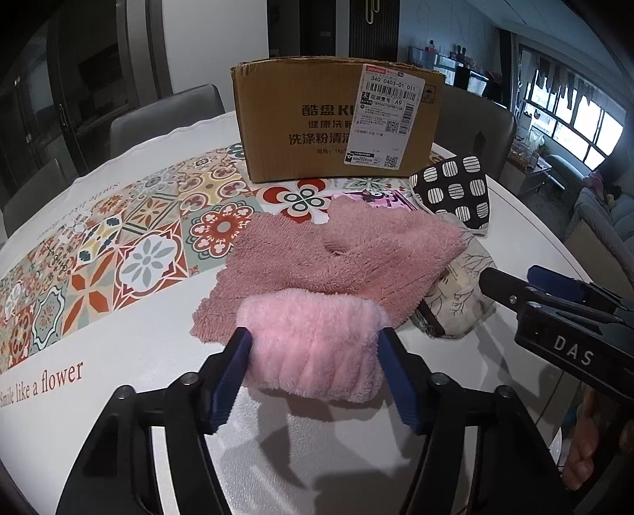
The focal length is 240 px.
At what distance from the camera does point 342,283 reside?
0.529 feet

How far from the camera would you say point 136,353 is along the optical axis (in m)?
0.145

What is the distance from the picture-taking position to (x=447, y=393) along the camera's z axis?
62 mm

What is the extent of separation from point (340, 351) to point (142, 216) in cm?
30.1

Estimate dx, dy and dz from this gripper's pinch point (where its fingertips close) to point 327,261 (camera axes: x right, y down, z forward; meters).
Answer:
(0.010, -0.040, 0.038)

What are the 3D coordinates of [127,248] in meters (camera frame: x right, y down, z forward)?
(-0.213, -0.024, 0.219)

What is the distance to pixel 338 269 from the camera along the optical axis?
0.161 metres

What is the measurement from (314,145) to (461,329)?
0.762ft

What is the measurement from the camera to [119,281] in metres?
0.188

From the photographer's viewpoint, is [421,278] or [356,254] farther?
[356,254]

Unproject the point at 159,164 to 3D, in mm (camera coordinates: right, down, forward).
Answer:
(-291, -197, 361)

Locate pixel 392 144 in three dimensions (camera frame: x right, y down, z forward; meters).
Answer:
(0.093, -0.148, 0.251)

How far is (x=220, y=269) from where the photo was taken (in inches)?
7.74

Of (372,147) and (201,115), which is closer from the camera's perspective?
(372,147)

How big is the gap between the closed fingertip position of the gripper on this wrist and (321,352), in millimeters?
31

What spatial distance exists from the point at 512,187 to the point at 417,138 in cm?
183.9

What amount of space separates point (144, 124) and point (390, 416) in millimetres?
818

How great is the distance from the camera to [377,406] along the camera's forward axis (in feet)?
0.420

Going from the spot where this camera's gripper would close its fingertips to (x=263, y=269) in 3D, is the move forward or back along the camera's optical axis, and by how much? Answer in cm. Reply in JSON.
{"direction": "forward", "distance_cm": 5.6}

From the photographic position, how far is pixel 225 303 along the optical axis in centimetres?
17.2

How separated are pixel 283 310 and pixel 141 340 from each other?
13.5 cm

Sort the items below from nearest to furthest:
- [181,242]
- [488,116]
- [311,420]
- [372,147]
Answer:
1. [311,420]
2. [181,242]
3. [372,147]
4. [488,116]

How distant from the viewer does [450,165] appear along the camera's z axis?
0.203 m

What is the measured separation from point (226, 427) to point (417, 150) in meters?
0.335

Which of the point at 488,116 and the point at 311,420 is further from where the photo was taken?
the point at 488,116

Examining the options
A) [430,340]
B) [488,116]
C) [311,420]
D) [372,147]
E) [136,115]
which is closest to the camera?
[311,420]

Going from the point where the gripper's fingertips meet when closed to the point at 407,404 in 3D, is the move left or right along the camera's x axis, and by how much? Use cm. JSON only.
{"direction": "right", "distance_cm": 3.2}
